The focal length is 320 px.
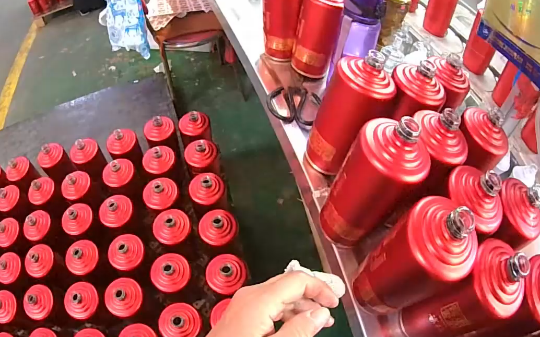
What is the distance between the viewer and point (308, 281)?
23.4 cm

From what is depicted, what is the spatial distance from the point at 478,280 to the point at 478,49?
72.4 cm

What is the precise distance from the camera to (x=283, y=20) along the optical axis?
0.594 m

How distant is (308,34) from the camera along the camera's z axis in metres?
0.563

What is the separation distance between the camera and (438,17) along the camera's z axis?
0.746 m

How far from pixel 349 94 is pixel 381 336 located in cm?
30.9

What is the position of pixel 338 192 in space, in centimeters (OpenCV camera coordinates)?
(7.9, 2.6, 36.6)

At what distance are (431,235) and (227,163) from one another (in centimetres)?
110.5

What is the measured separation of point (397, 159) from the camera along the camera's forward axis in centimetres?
30.3

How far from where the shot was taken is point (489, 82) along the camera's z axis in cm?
71.7

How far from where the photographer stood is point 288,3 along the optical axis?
0.562 meters

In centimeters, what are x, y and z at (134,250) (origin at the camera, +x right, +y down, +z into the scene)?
(-26.7, 16.4, 58.8)

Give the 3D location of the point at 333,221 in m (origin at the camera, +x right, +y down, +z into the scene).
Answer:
(0.081, 0.065, 0.399)

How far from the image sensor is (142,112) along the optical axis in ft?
4.309

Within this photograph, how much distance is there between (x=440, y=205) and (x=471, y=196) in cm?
5.2

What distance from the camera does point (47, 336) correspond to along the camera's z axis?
0.450 m
